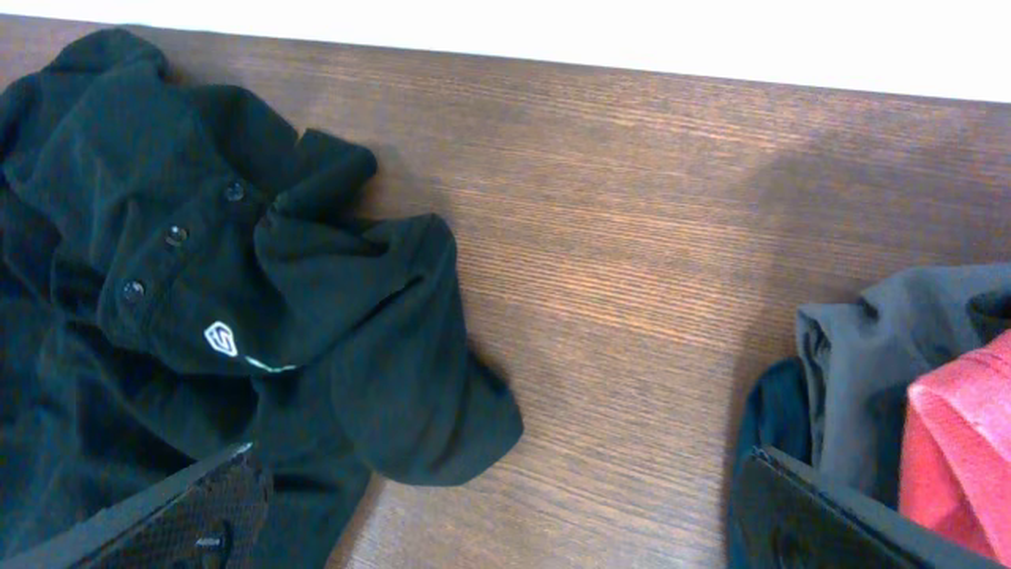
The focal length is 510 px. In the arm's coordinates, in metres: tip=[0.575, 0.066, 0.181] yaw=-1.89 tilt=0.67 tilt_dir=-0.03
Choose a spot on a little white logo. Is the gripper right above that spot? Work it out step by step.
Little white logo: pixel (218, 337)
Where the gripper would land: (581, 419)
Gap right in the image: about -0.203 m
Gap up in the image: about 0.044 m
Image right, in the arm's axes = (cos(yaw), sin(yaw)) = (cos(-1.89), sin(-1.89)) = (-0.314, -0.949)
Image up, in the arm's axes = (-sin(yaw), cos(yaw)) = (0.949, -0.314)
Move = gap right * image right + gap up * image up = -0.203 * (-0.314, -0.949) + 0.044 * (0.949, -0.314) = (0.105, 0.179) m
Goal = tip + move = (0.575, 0.066) + (0.105, 0.179) = (0.680, 0.245) m
Length of the move = sqrt(0.105^2 + 0.179^2) = 0.208 m
Lined up (within 0.02 m)? 0.208 >= 0.02, so no
